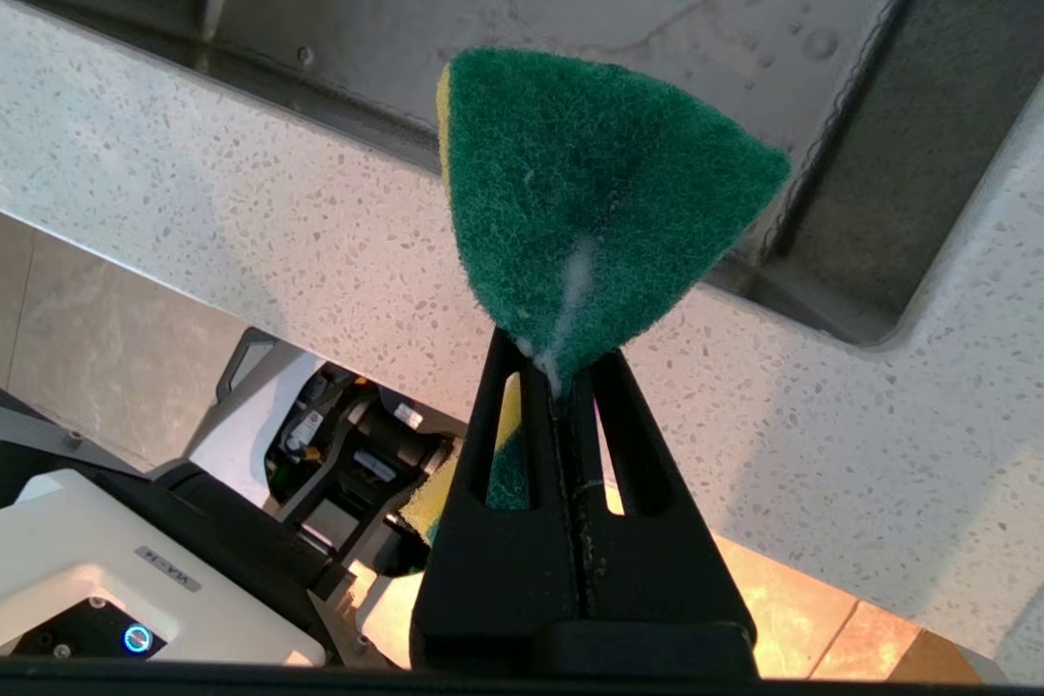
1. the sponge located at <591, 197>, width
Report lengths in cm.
4.3 cm
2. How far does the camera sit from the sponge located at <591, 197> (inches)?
3.9 in
